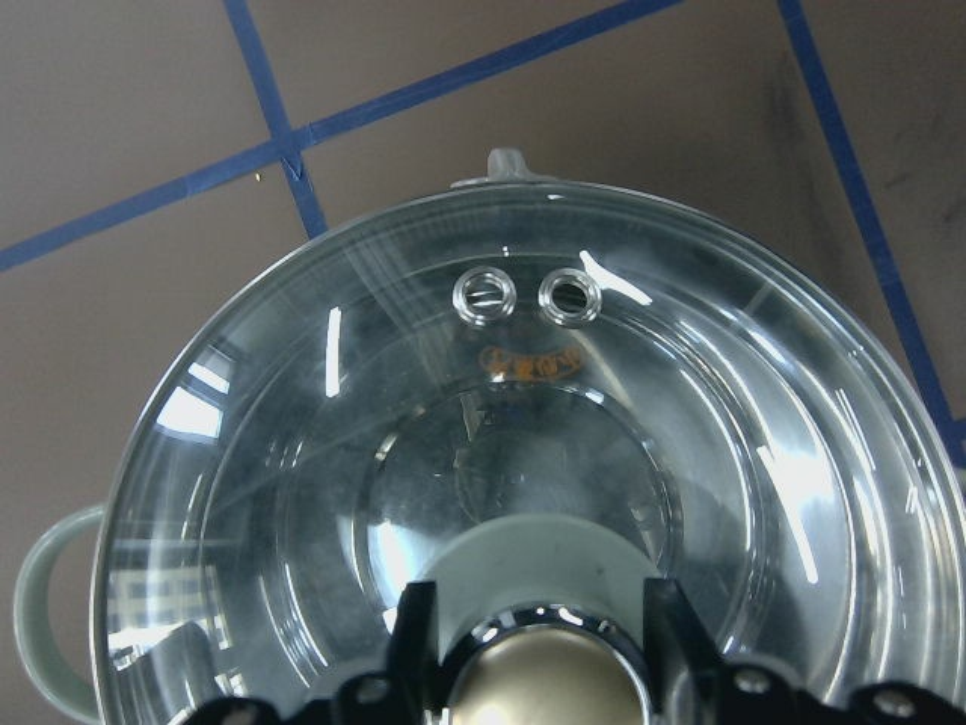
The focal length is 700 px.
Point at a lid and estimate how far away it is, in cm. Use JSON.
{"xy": [532, 346], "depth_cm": 25.4}
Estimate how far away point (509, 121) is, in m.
0.323
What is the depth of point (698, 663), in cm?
11.9
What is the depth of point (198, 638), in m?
0.215
